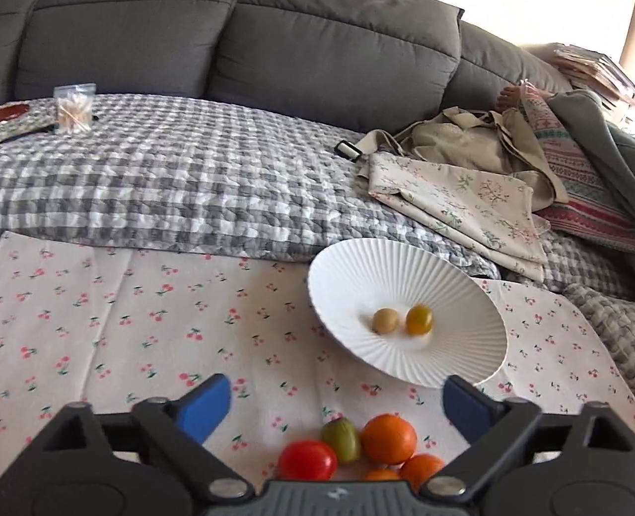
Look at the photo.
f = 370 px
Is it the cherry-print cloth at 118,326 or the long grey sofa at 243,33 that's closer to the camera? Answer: cherry-print cloth
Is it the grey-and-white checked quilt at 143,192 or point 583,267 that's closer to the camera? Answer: grey-and-white checked quilt at 143,192
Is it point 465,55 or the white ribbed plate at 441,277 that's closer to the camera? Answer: white ribbed plate at 441,277
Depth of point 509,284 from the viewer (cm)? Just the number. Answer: 46.6
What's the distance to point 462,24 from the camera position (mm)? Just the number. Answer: 877
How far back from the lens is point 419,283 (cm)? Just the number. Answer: 42.1
